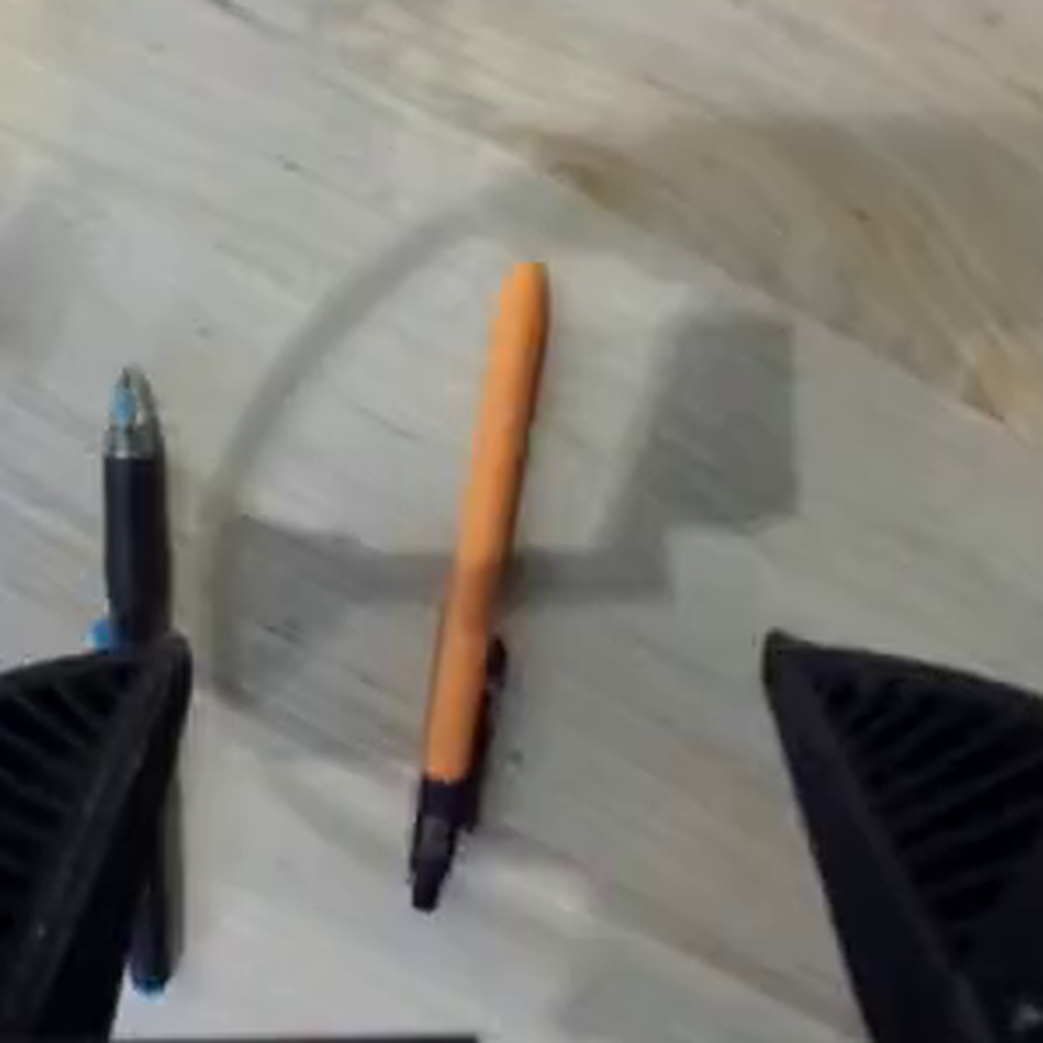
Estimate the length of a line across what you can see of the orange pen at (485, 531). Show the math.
True span ≈ 14.3 cm
Edge pixels: (436, 903), (521, 265)
Span in the image = sqrt((521 - 436)^2 + (903 - 265)^2) = 644 px
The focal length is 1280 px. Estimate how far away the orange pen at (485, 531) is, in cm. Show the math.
Distance = focal length * true span / span in the image = 1280 * 14.3 / 644 = 28.4 cm
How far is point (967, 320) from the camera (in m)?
0.259
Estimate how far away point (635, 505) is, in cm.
27.4
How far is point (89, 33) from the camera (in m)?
0.262
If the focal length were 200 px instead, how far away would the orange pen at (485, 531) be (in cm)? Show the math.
Distance = focal length * true span / span in the image = 200 * 14.3 / 644 = 4.4 cm
